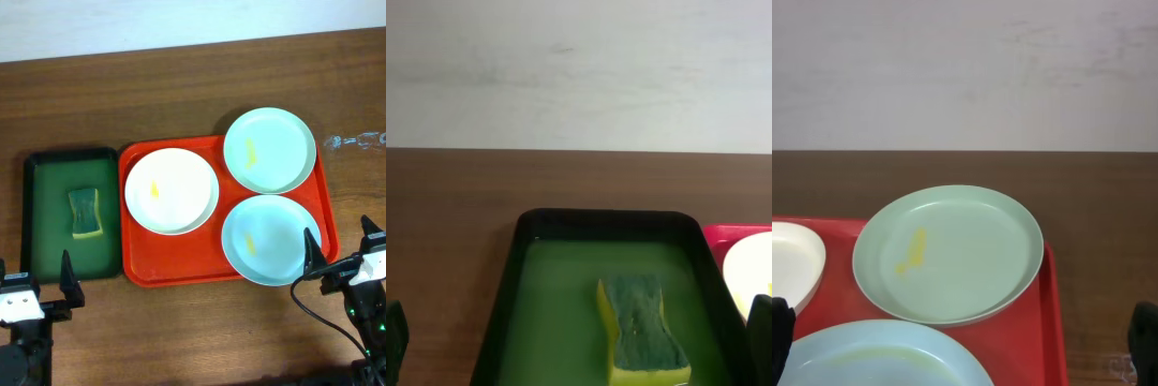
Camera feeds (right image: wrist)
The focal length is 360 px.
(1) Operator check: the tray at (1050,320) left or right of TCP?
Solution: Right
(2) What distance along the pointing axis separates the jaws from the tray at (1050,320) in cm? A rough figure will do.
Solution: 14 centimetres
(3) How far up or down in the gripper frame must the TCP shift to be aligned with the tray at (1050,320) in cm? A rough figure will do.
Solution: 14 centimetres down
